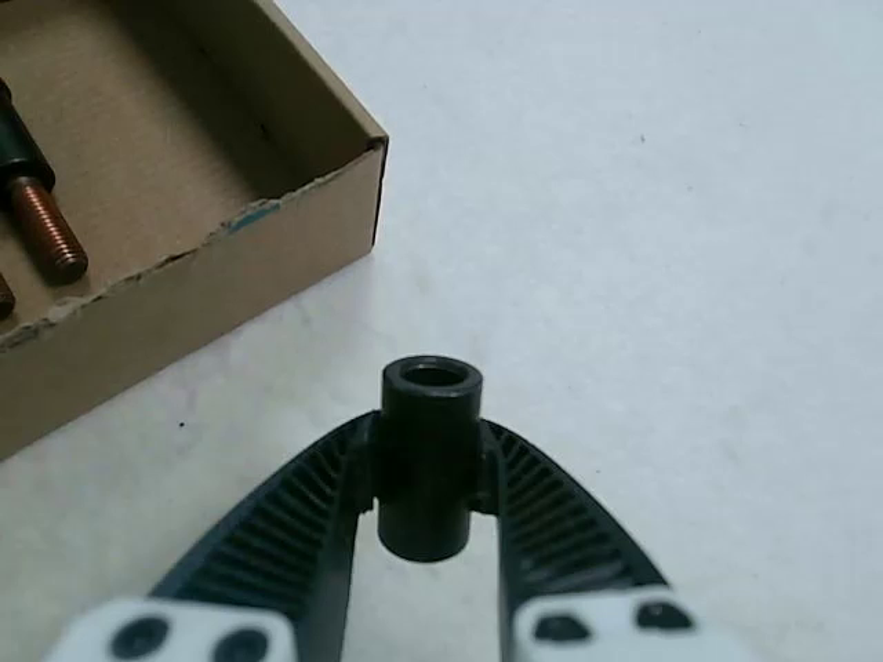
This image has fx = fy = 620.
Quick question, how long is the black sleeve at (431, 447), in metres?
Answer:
It measures roughly 0.043 m.
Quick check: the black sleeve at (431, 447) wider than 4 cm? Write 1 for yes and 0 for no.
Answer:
0
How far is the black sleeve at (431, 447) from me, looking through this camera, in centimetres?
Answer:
Estimated at 12.1 cm.
